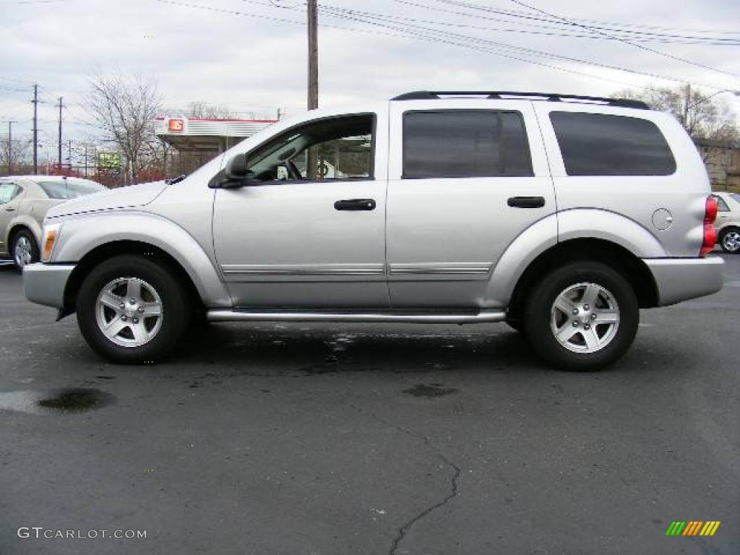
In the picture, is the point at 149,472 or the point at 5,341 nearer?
the point at 149,472

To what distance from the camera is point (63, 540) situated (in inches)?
110

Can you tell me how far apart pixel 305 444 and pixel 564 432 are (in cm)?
146

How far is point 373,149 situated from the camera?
5281 millimetres

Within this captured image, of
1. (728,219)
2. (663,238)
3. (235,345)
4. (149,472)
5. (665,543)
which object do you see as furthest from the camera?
(728,219)

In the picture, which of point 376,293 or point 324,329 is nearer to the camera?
point 376,293

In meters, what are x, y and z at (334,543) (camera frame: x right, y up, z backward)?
(-0.14, -1.04, -2.80)

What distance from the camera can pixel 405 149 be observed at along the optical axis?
5234 millimetres

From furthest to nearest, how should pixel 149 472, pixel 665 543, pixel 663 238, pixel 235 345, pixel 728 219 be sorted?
pixel 728 219 > pixel 235 345 > pixel 663 238 > pixel 149 472 > pixel 665 543

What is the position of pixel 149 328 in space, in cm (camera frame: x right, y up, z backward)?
(-167, -39, -545)

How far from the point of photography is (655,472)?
351cm

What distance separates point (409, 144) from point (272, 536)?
10.5 ft

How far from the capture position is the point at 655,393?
4.86 meters

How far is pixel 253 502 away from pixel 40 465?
1168mm

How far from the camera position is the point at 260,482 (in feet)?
11.0

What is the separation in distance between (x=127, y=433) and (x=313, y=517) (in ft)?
4.89

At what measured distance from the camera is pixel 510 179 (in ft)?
16.9

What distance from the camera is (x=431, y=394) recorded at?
4789 mm

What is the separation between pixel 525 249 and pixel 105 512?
3.23 meters

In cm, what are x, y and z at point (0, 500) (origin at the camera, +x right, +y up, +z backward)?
(-161, -97, -313)

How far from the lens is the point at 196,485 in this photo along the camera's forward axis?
3320mm

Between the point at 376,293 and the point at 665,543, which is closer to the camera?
the point at 665,543

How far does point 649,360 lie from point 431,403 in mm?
2202
